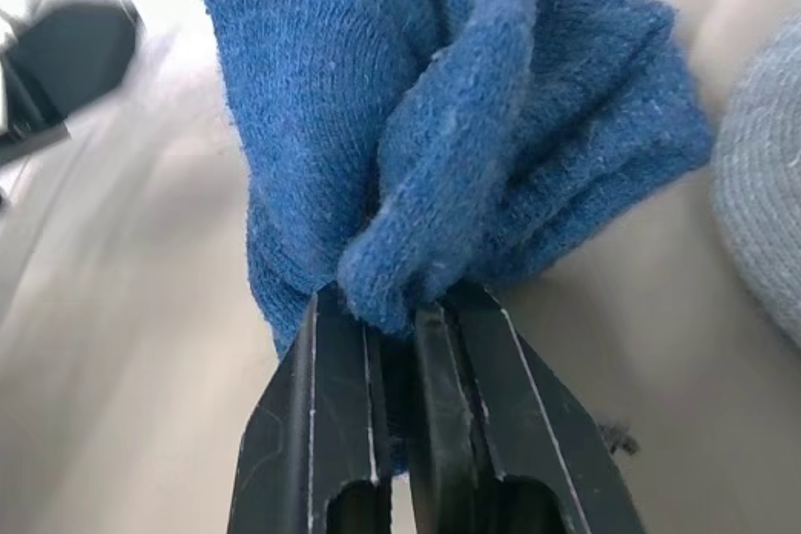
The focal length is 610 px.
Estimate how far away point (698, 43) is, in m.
0.10
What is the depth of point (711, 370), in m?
0.08
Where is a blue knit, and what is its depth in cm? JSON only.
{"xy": [454, 98], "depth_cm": 7.1}
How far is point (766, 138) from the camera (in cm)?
8.2
